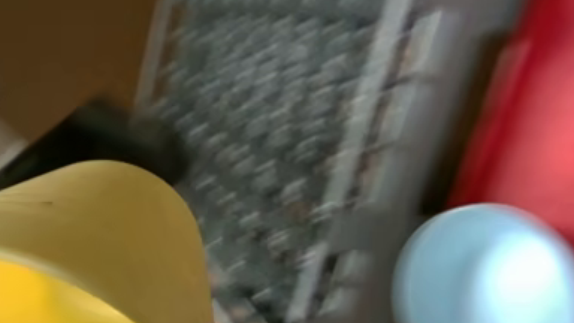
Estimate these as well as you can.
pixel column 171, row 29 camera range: 28.5 in
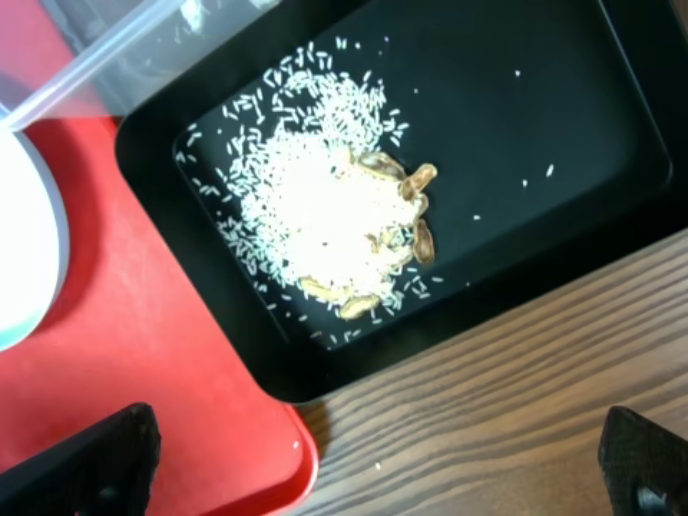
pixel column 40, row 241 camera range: 12.7 in
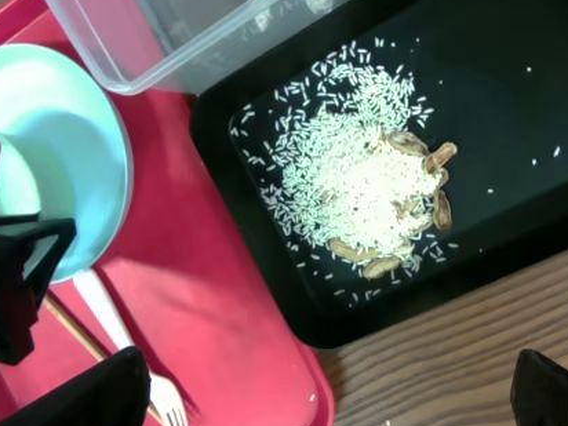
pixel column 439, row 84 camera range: 11.0 in
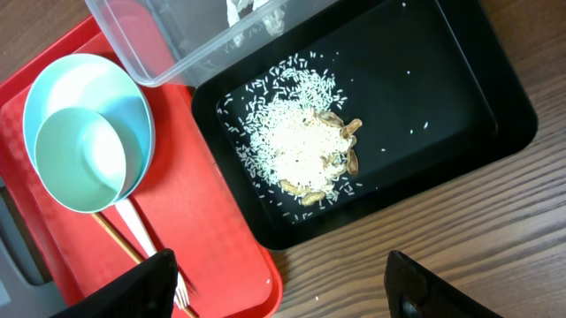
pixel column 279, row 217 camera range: 12.7 in
